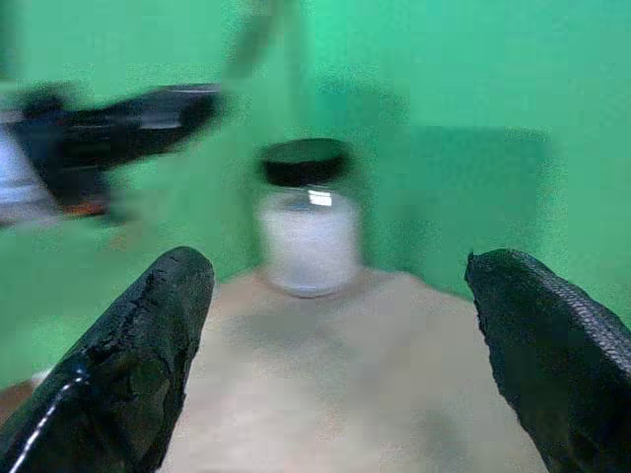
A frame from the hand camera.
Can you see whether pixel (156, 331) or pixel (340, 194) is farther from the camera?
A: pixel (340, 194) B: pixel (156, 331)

A: pixel (340, 194)

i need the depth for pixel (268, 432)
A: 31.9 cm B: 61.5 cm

A: 31.9 cm

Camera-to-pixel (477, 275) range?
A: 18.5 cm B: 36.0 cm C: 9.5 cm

C: 9.5 cm

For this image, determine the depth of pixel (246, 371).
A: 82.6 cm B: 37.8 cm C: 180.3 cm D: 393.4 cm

B: 37.8 cm

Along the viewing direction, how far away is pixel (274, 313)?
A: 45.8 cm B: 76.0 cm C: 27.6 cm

A: 45.8 cm

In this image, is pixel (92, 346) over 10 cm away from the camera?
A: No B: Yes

A: No

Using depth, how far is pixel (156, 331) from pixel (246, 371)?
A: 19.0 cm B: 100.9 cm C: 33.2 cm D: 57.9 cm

C: 33.2 cm

